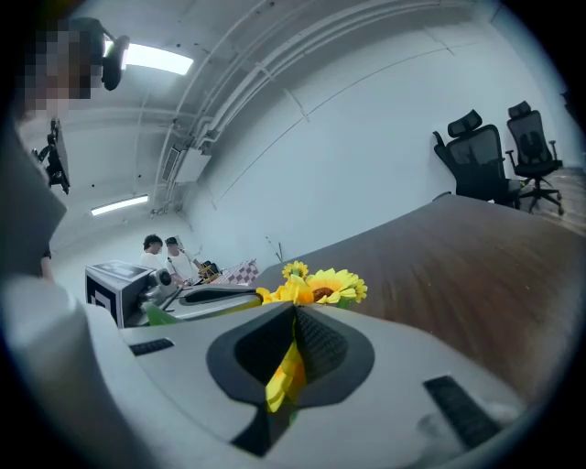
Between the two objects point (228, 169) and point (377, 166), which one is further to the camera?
point (228, 169)

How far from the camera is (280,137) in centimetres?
167.7

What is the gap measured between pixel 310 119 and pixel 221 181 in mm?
1971

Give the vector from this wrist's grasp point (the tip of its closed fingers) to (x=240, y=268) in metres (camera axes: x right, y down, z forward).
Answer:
(-0.641, 0.393, 1.451)

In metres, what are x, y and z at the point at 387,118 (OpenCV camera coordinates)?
(1.002, -1.217, 1.067)

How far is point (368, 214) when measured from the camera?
152.7 centimetres

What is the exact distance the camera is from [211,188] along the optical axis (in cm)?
262.9

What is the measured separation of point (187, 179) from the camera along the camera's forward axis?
2.29m

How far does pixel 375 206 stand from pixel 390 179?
1.150 ft

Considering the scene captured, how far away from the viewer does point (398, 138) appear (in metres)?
1.10

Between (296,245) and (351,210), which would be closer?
(351,210)

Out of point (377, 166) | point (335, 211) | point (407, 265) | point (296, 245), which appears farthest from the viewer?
point (296, 245)

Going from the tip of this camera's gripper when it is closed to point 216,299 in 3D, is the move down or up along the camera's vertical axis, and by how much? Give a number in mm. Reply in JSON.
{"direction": "down", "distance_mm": 20}

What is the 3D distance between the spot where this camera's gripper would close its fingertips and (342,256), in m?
0.46

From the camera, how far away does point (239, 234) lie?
8.720 ft

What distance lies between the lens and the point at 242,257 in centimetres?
287.1

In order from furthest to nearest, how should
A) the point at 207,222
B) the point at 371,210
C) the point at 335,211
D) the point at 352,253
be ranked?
the point at 207,222
the point at 335,211
the point at 371,210
the point at 352,253

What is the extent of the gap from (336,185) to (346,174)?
6.95 inches

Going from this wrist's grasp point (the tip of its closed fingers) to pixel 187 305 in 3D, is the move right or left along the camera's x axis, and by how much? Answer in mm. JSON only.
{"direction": "left", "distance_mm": 104}

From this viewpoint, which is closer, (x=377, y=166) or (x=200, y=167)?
(x=377, y=166)

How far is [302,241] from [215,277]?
1397mm

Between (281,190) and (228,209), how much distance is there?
1308 mm

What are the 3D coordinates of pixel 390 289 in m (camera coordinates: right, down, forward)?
(0.200, 0.122, 0.242)

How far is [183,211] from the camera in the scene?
3539 millimetres

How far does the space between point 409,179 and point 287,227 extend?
1.70 metres

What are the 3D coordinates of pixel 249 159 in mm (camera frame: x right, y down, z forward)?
(-720, -1146, 2005)

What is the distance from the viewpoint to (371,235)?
550 mm
